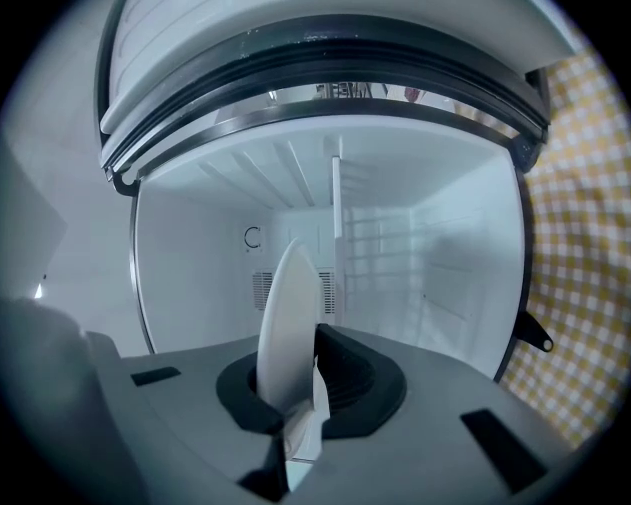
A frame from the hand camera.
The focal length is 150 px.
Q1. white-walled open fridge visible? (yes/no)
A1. yes

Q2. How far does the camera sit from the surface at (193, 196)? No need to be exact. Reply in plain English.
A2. In this image, the depth of the surface at (193, 196) is roughly 7 inches.

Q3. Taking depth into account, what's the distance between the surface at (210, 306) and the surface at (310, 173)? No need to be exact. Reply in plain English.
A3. The real-world distance between the surface at (210, 306) and the surface at (310, 173) is approximately 11 inches.

